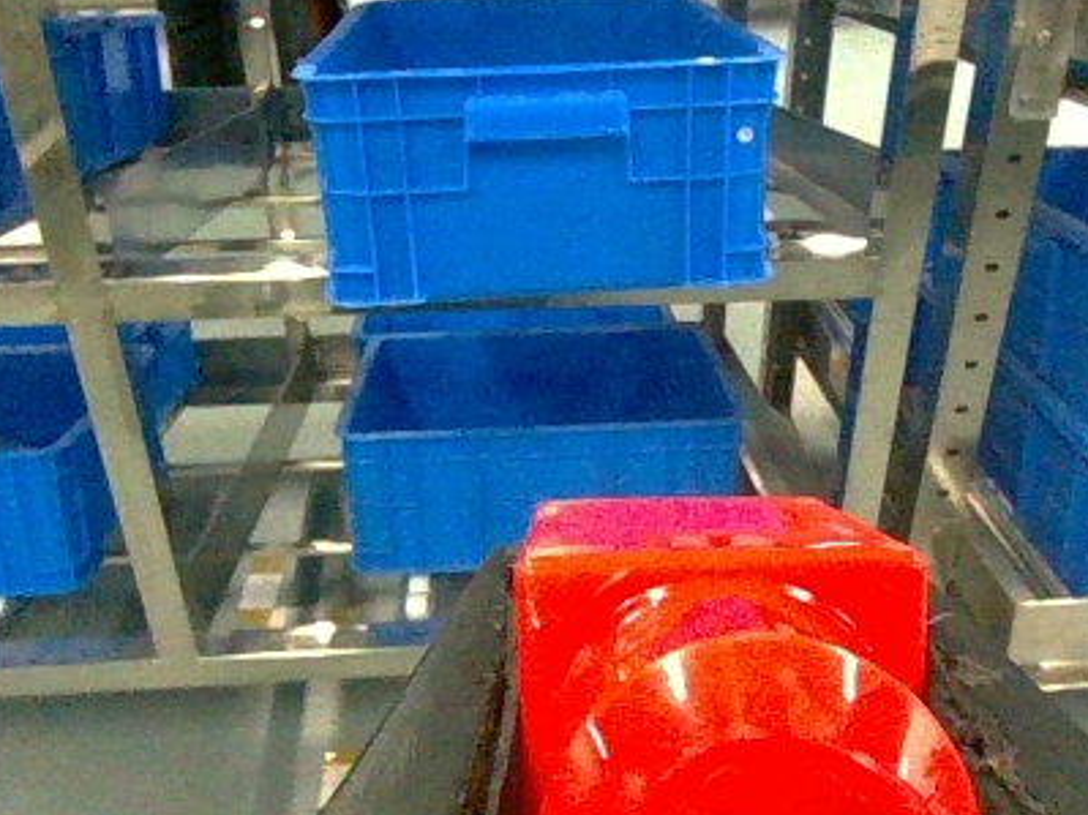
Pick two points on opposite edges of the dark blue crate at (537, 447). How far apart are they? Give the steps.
Physical size ~ 40.2 cm
Opposite edges: (343, 460), (738, 434)
Size in pixels = sqrt((738 - 343)**2 + (460 - 434)**2) = 396 px
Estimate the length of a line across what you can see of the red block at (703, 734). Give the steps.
Physical size ~ 2.7 cm
Opposite edges: (522, 734), (944, 734)
Size in pixels = 944 - 522 = 422 px
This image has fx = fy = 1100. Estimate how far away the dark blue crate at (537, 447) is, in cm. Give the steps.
Depth = focal length * physical size / size in pixels = 1100 * 40.2 / 396 = 111.7 cm
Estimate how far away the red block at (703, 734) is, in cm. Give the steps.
Depth = focal length * physical size / size in pixels = 1100 * 2.7 / 422 = 7.0 cm
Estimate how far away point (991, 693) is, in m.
0.071
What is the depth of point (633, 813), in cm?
6.6
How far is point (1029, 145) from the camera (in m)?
0.889
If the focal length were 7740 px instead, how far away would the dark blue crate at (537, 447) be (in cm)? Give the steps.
Depth = focal length * physical size / size in pixels = 7740 * 40.2 / 396 = 785.7 cm
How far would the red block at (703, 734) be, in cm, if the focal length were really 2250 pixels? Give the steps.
Depth = focal length * physical size / size in pixels = 2250 * 2.7 / 422 = 14.4 cm
